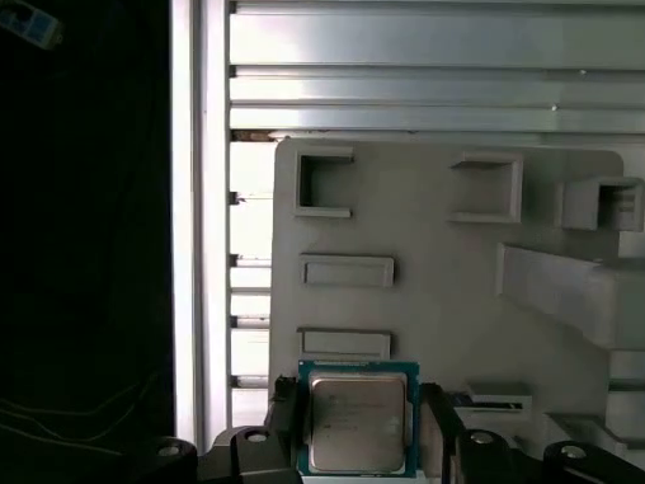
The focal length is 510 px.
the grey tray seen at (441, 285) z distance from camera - 31.4 cm
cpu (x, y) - (358, 421)
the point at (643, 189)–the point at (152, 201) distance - 106.4 cm
